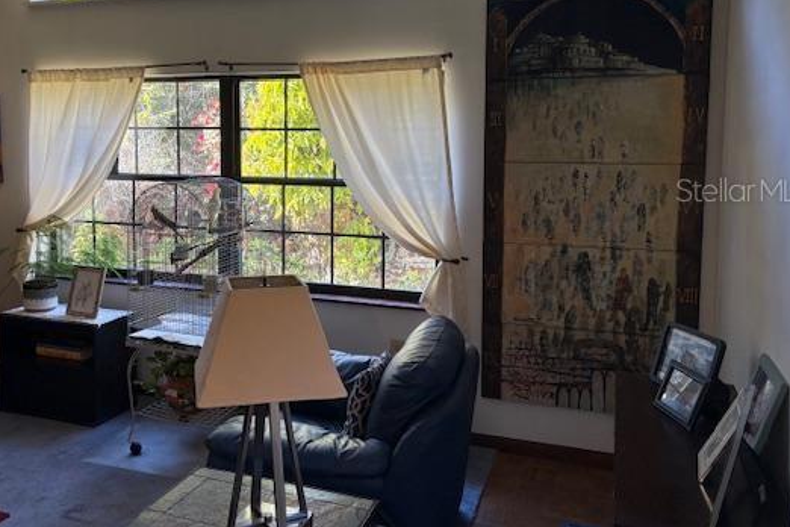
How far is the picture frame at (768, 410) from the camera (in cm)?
173.2
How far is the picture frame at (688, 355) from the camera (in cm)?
230.1
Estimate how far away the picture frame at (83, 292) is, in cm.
397.5
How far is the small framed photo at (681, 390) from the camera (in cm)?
219.9
